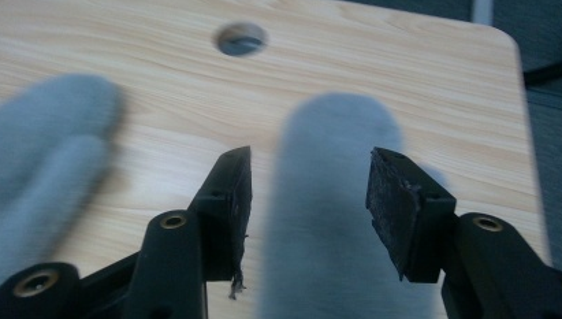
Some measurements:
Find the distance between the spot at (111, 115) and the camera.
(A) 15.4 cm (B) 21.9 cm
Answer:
B
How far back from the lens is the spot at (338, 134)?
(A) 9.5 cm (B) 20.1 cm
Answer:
B
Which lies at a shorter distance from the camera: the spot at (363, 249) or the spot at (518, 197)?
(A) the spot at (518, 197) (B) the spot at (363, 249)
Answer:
B
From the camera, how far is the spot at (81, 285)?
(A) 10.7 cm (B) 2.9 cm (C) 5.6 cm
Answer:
C
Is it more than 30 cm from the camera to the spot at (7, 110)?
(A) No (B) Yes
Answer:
A
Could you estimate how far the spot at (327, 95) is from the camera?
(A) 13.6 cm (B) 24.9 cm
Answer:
B
